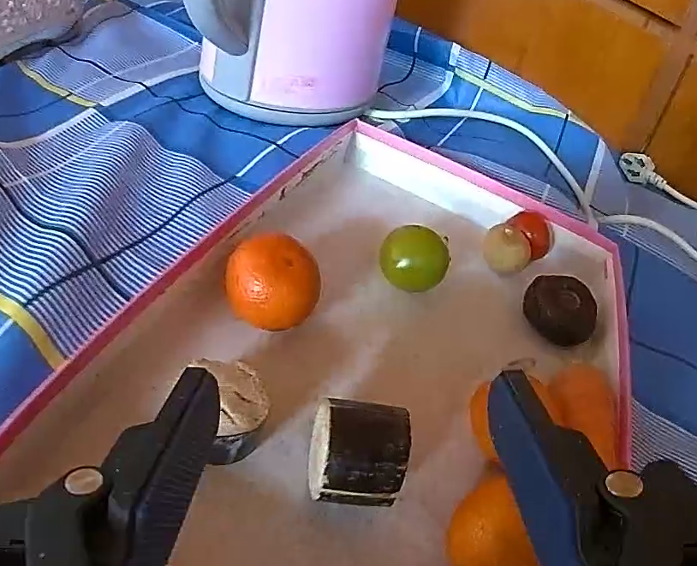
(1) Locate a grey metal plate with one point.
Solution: Not in the image.
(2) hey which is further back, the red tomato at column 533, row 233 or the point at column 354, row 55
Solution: point at column 354, row 55
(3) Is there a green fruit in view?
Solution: Yes.
